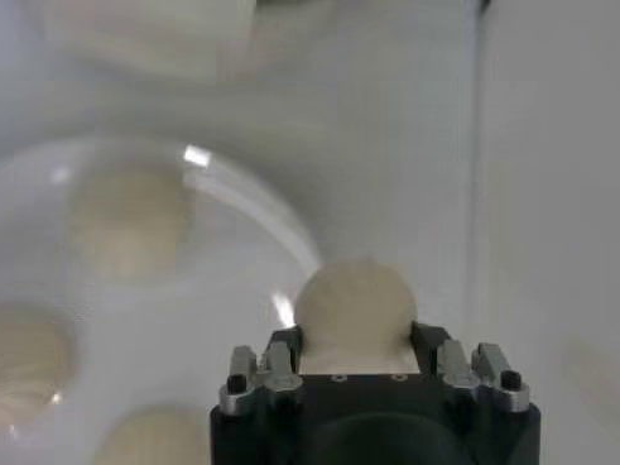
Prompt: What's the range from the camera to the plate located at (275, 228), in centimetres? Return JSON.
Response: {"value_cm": 35.4}

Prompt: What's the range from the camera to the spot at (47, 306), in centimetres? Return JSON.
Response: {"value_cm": 31.2}

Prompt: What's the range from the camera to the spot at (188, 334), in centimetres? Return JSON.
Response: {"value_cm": 34.3}

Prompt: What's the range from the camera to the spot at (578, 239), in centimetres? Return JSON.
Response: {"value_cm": 33.6}

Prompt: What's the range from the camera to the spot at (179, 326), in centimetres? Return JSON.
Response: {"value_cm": 34.1}

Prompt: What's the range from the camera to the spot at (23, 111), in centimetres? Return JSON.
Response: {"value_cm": 31.3}

